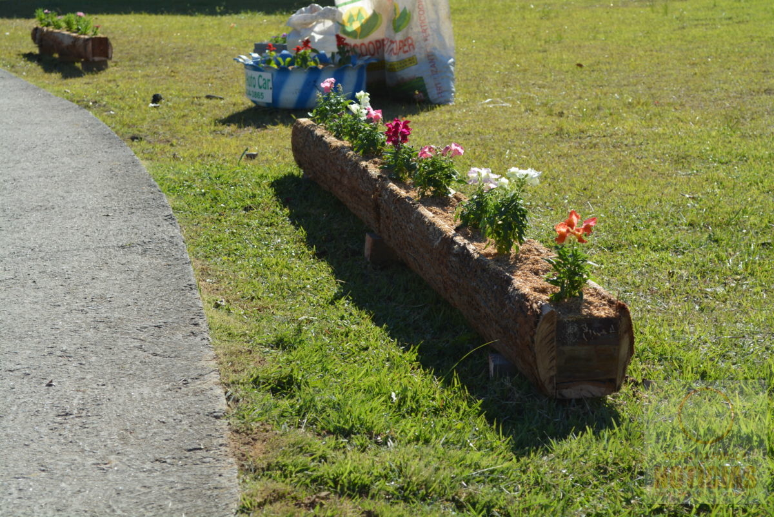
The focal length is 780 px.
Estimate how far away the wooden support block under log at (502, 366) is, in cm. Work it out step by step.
Edges: (488, 368), (516, 368)
Actual span ≈ 12.9 cm
Span in the image = 516 - 488 = 28 px
Distance = focal length × actual span / span in the image = 780 × 12.9 / 28 = 359.4 cm
